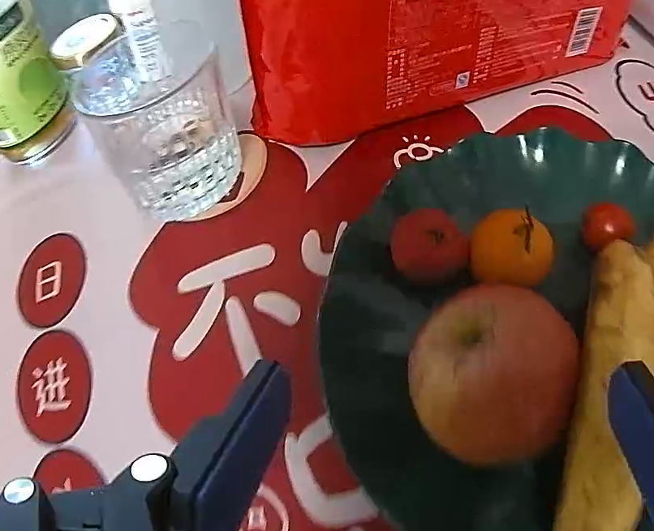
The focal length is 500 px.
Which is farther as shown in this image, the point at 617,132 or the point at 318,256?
the point at 617,132

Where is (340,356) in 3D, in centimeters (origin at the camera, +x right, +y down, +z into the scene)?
(0.5, 3.7, 20.2)

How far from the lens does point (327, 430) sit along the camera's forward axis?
211mm

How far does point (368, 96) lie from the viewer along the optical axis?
26.5 centimetres

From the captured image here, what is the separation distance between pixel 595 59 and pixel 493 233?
0.21 m

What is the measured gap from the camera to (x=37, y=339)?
25.1 centimetres

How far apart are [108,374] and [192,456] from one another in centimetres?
17.5

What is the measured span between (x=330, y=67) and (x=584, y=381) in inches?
7.46

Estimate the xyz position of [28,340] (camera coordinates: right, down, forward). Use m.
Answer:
(-0.176, 0.044, 0.251)

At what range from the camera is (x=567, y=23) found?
0.27 m

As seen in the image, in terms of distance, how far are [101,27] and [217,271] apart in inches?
7.83

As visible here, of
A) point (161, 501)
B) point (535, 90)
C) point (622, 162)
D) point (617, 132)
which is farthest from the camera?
point (535, 90)

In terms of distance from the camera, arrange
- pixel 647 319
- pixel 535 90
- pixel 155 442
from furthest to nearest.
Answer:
pixel 535 90, pixel 155 442, pixel 647 319

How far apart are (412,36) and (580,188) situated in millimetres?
123

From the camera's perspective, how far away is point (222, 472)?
0.277ft

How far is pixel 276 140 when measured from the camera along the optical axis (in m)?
0.30

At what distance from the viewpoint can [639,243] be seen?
222 millimetres

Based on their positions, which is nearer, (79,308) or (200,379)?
(200,379)

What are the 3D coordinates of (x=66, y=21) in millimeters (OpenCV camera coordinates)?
(-218, -182, 322)

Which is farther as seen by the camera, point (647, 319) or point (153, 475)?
point (647, 319)

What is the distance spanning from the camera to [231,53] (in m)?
0.30

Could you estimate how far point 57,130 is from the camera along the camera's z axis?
325 millimetres

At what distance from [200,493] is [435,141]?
259mm
